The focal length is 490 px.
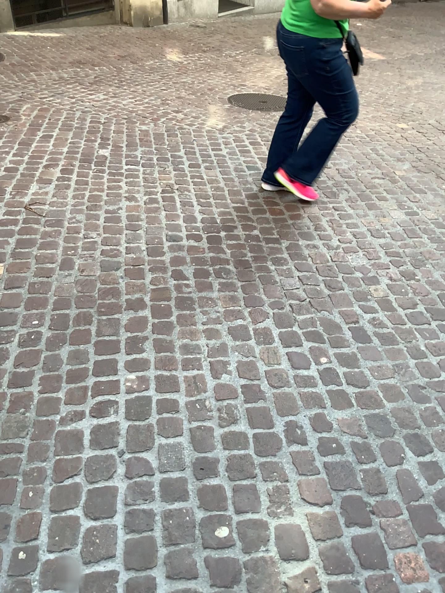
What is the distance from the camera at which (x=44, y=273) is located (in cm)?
227

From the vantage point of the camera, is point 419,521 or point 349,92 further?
point 349,92

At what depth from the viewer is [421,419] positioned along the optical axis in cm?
180

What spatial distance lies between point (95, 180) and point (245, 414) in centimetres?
193

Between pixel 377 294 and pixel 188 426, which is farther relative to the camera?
pixel 377 294

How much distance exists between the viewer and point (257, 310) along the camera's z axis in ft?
7.24

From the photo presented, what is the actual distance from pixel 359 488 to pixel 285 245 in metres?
1.41

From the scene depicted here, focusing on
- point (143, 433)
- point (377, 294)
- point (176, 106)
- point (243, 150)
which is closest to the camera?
point (143, 433)

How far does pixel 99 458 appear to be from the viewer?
1575 millimetres

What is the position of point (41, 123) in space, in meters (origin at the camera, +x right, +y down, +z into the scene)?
(-1.43, -1.35, 3.87)

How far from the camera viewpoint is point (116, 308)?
213cm

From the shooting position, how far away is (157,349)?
1966 millimetres

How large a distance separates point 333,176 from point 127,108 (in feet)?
6.62

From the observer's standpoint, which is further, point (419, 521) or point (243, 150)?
point (243, 150)

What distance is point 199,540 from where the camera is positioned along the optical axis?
1397mm

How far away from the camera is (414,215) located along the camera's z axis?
3.06 meters

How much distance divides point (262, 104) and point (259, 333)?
342 centimetres

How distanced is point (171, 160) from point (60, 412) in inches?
86.8

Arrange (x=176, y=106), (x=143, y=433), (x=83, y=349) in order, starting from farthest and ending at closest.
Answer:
(x=176, y=106) → (x=83, y=349) → (x=143, y=433)

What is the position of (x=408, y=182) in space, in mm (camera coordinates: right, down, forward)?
(1303, -791, 3480)

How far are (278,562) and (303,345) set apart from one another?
898mm

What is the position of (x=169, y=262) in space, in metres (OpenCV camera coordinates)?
(-0.27, -0.16, 2.44)

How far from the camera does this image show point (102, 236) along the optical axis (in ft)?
8.38
